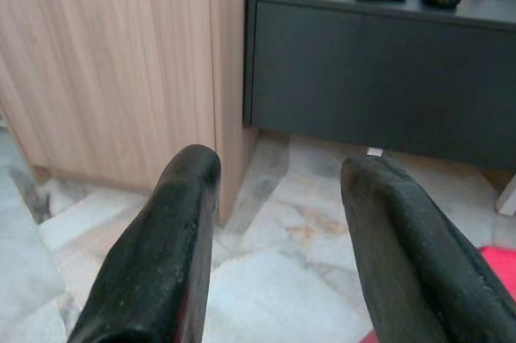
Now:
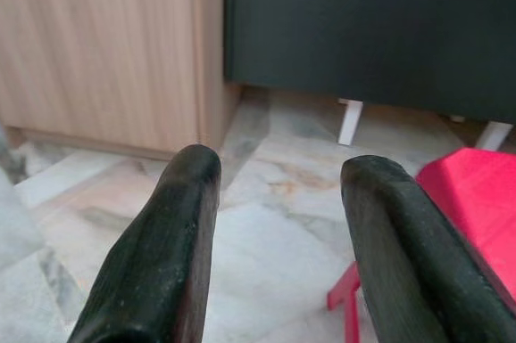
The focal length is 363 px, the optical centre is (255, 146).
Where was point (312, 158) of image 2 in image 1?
[331, 200]
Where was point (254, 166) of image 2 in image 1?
[272, 208]
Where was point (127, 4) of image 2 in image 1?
[149, 63]
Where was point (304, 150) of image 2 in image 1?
[323, 191]
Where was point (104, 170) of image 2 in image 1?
[124, 211]
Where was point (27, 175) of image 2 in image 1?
[51, 215]
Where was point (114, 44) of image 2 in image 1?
[136, 98]
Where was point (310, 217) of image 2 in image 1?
[327, 267]
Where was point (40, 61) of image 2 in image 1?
[65, 110]
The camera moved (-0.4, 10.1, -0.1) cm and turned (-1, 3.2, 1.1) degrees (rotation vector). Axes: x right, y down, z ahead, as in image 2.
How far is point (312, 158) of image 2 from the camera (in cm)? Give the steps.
Match in image 1: (331, 200)
Lens distortion: small
With the camera's turn undone = (331, 200) rotated by (1, -3.2, -1.1) degrees = (311, 192)
Disparity in y = 192 − 158 = 34 px
Pixels from centre = 192 − 146 = 46 px
Depth = (focal length × move down − pixels from centre × move ahead) / disparity = (363 × 10.1 − 46 × (-0.1)) / 34 = (3666.3 − (-4.6)) / 34 = 3670.9 / 34 = 108.0 cm
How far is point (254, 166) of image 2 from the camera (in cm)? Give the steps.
Match in image 1: (272, 208)
Lens distortion: small
With the camera's turn undone = (272, 208) rotated by (1, -3.2, -1.1) degrees = (253, 201)
Disparity in y = 201 − 166 = 35 px
Pixels from centre = 201 − 146 = 55 px
Depth = (focal length × move down − pixels from centre × move ahead) / disparity = (363 × 10.1 − 55 × (-0.1)) / 35 = (3666.3 − (-5.5)) / 35 = 3671.8 / 35 = 104.9 cm
